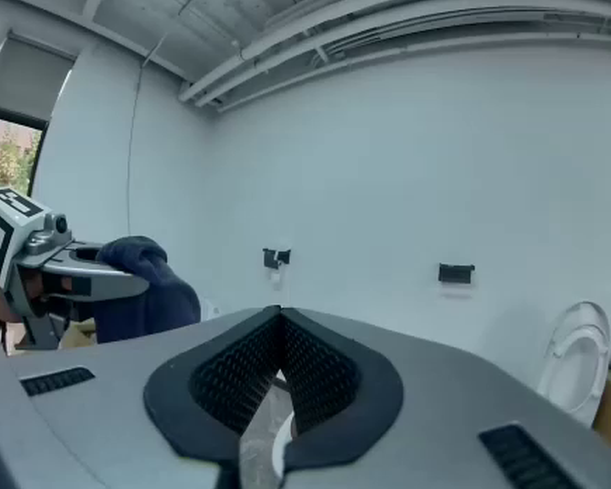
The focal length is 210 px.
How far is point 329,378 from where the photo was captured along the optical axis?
0.260ft

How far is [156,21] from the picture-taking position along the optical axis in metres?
0.840

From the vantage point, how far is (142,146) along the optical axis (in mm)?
1371

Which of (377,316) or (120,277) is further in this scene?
(377,316)

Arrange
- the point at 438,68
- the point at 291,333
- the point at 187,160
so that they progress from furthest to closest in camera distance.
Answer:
the point at 187,160, the point at 438,68, the point at 291,333

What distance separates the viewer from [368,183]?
1.251m

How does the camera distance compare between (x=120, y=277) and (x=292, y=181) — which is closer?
(x=120, y=277)

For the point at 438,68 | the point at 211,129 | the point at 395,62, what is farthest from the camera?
the point at 211,129

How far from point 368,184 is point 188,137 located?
1.771 metres

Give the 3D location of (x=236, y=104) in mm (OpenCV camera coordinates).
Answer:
(-669, -1367, 1730)

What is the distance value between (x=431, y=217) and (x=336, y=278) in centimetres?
66.1

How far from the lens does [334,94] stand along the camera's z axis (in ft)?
4.393

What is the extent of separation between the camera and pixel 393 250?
3.893 feet

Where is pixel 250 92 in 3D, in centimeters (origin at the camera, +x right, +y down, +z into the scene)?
(-53.3, -151.8, 173.3)

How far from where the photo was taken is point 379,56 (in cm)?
109.5

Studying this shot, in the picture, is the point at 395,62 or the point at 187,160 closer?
the point at 395,62

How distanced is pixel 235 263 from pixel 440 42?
7.340 ft

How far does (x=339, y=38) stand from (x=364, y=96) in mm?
478

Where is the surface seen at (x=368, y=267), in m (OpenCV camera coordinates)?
(0.369, 0.140, 1.251)

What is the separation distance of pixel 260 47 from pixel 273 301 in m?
1.843

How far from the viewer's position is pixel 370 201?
124.7 centimetres

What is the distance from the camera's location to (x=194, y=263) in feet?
6.429

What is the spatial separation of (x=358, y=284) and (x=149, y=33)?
2510mm
